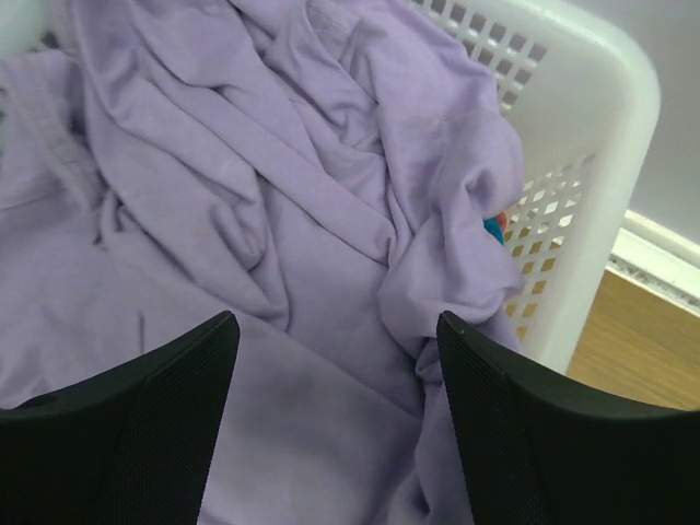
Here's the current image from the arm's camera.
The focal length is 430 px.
**Question:** Once the photo is flipped top to bottom, which side of the frame holds the white basket near [576, 84], right or left?
**Answer:** right

**Question:** If this photo were rotated 180 degrees, would the white basket near [576, 84] end up left of centre?
**Answer:** yes

